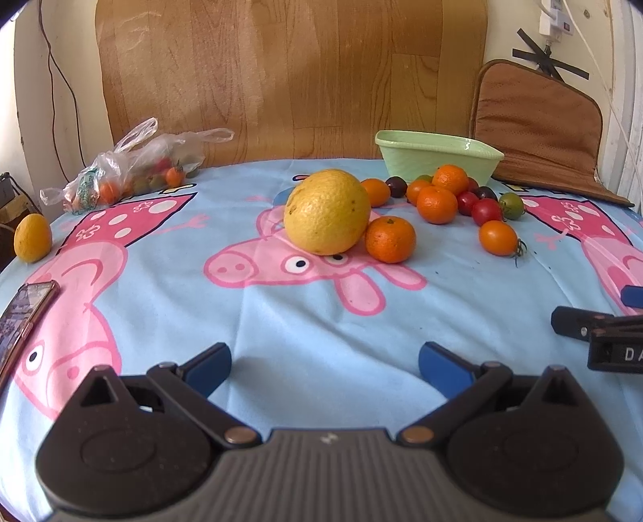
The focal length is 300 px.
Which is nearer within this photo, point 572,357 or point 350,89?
point 572,357

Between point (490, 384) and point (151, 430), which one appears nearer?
point (151, 430)

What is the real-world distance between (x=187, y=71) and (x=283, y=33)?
0.189 m

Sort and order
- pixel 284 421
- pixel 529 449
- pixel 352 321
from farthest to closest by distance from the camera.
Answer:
pixel 352 321, pixel 284 421, pixel 529 449

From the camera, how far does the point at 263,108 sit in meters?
0.463

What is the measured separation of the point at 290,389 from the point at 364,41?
1.664 ft

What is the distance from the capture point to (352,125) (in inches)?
19.14

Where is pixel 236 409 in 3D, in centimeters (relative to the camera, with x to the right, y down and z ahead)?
(-4.3, 6.2, 12.5)

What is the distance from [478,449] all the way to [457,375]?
0.052 m

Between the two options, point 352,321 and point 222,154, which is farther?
point 222,154

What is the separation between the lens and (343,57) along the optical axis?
0.399 meters

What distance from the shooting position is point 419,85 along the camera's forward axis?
0.433 m

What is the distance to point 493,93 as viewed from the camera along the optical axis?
0.413 metres

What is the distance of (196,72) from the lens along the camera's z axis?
409 millimetres

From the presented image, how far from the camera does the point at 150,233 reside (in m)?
0.268

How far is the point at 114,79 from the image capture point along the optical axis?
15.17 inches

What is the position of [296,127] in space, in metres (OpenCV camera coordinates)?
(-0.058, -0.267, 0.490)

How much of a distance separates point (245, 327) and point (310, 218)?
0.263 ft

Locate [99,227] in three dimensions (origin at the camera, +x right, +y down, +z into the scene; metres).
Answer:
(-0.292, -0.062, 0.294)

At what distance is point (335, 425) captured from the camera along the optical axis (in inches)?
4.67

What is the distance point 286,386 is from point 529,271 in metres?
0.197

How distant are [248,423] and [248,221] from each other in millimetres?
198

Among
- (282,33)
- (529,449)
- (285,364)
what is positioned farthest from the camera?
(282,33)
